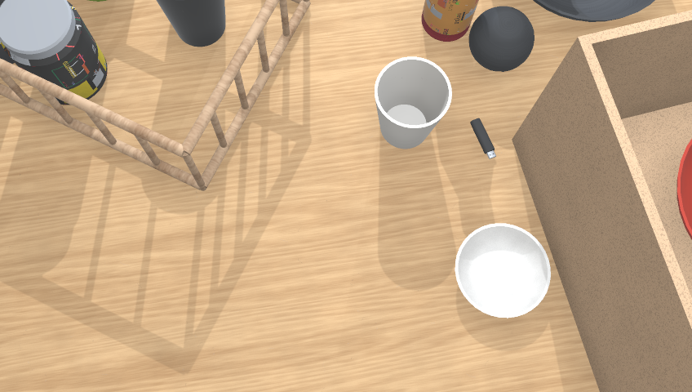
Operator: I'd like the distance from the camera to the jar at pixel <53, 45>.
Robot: About 69.0 cm.
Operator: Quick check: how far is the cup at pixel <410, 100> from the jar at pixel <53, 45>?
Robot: About 34.8 cm.
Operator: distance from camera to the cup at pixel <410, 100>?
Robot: About 79.2 cm.
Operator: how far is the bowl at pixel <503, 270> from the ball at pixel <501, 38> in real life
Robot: About 23.0 cm.
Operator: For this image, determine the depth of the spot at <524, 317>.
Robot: About 74.4 cm.
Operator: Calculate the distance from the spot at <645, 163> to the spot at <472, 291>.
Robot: About 23.1 cm.
